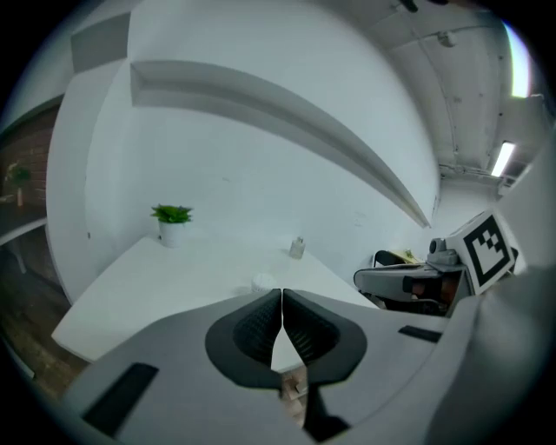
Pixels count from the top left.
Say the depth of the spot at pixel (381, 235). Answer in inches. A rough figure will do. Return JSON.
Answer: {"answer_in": 51}
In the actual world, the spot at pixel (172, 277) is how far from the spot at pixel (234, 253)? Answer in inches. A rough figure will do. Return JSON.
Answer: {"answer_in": 10}
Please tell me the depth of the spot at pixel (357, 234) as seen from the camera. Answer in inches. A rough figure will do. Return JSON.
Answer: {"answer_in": 42}
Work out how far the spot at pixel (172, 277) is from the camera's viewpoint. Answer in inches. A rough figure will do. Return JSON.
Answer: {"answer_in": 11}
